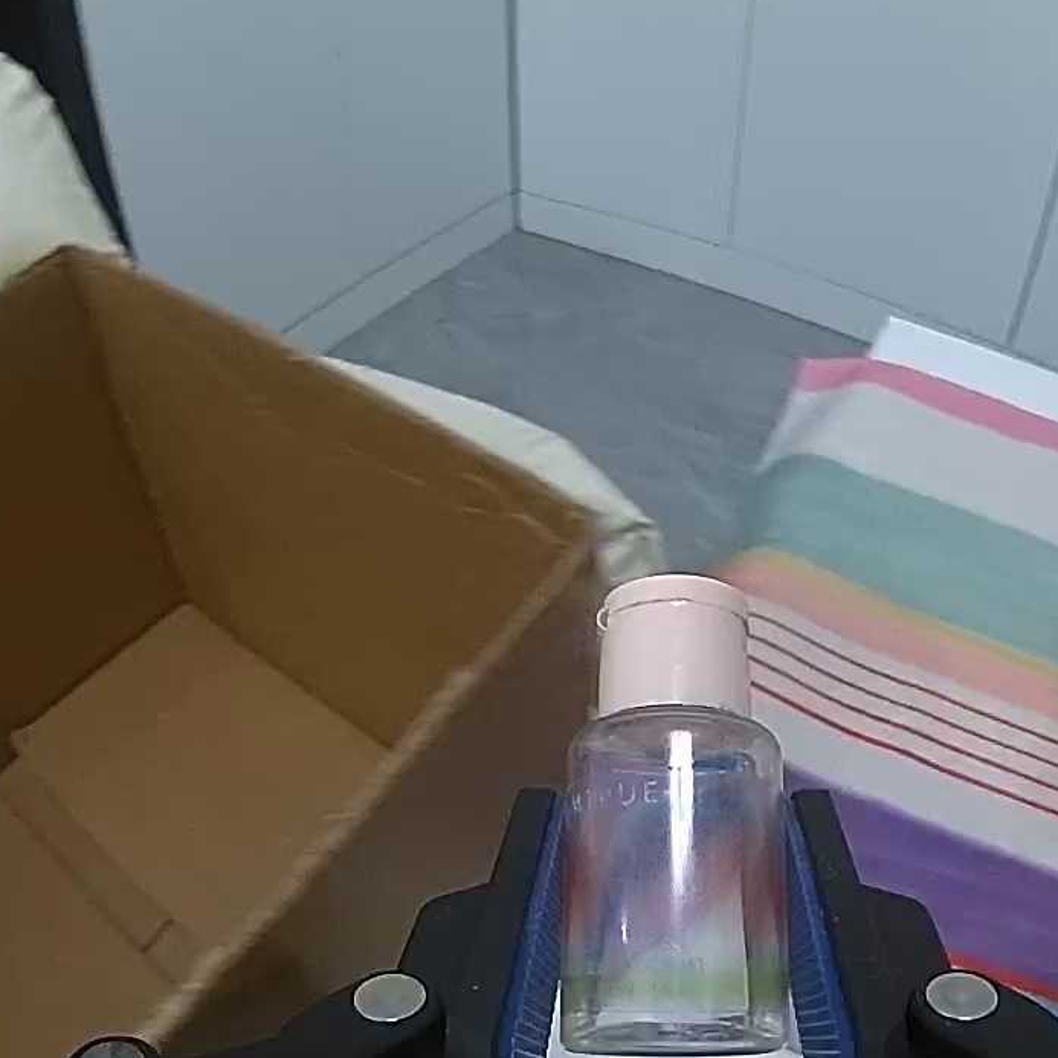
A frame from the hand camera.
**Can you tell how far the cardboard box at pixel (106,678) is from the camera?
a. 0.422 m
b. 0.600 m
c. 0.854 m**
a. 0.422 m

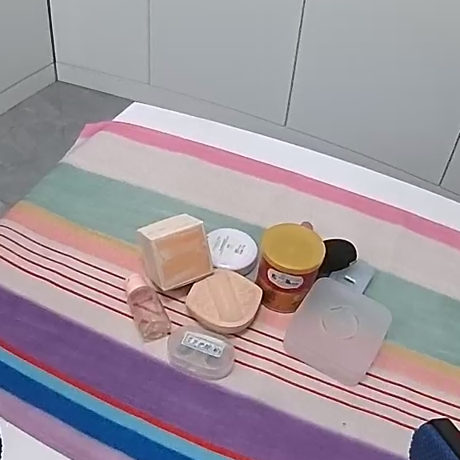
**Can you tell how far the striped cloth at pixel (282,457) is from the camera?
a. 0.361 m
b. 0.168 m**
a. 0.361 m

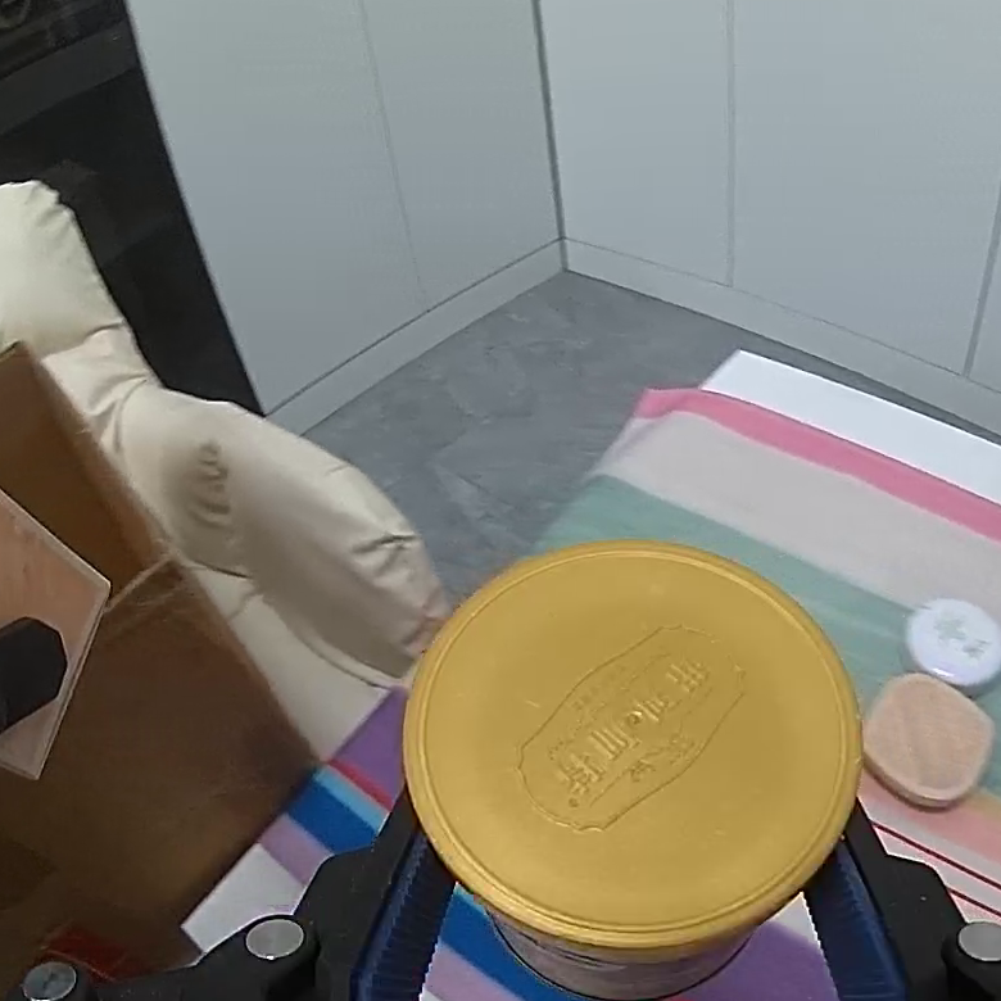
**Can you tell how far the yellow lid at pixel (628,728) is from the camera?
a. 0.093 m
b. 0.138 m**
a. 0.093 m

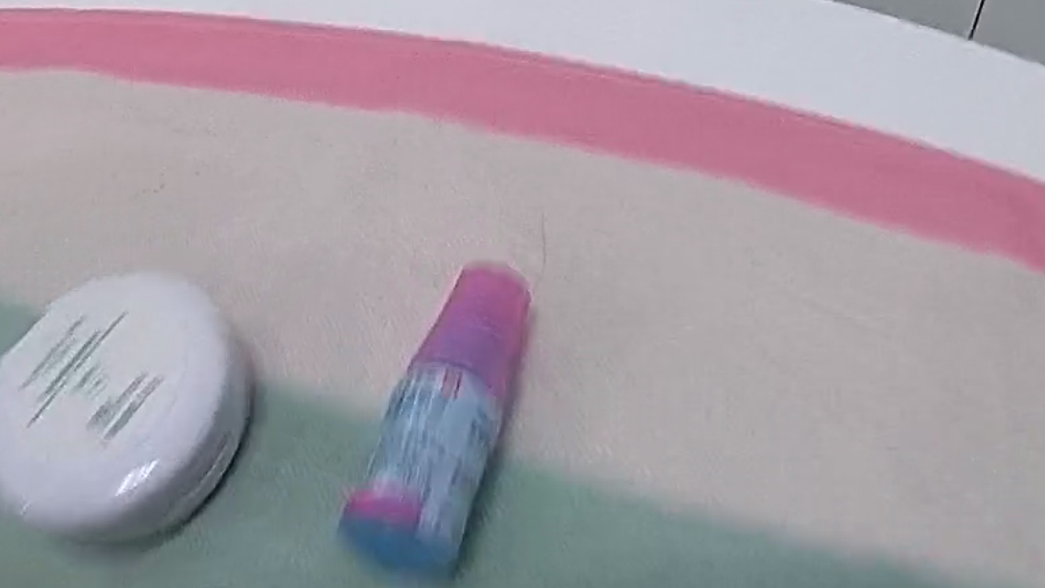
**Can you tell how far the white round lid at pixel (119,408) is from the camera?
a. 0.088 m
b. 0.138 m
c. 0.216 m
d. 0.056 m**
b. 0.138 m

